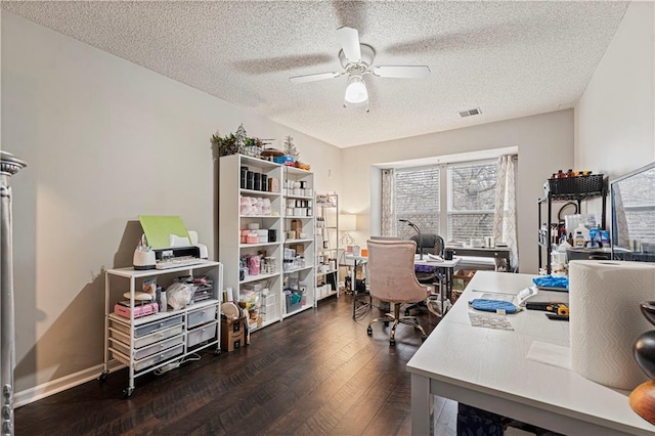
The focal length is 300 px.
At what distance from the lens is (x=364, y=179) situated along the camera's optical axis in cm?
535

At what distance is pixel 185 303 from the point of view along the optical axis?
98.0 inches

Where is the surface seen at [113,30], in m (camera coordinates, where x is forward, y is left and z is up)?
(2.18, 1.57, 1.37)

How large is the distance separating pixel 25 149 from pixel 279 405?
2456mm

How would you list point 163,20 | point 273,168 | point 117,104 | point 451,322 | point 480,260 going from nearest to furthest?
point 451,322
point 163,20
point 117,104
point 273,168
point 480,260

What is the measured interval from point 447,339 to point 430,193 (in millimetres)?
4461

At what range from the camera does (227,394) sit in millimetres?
2109

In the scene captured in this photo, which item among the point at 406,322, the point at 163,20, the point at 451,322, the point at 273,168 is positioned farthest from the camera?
the point at 273,168

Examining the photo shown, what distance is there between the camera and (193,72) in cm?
279

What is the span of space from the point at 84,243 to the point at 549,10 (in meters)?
3.71

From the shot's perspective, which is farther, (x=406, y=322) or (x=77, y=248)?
(x=406, y=322)

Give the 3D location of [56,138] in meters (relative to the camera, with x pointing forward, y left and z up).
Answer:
(2.20, 1.99, 0.58)

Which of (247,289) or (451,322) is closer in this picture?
(451,322)

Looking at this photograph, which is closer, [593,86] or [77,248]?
[77,248]

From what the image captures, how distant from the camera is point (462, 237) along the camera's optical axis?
497 cm

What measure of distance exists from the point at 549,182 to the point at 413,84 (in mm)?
1565

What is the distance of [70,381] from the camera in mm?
2223

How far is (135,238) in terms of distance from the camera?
8.66ft

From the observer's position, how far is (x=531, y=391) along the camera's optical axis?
30.1 inches

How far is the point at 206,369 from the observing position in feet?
8.09

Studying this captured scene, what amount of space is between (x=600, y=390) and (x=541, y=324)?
54 cm

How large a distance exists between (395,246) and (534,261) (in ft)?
7.32

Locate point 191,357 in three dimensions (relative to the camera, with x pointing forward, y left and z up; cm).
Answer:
(267, 121, -125)
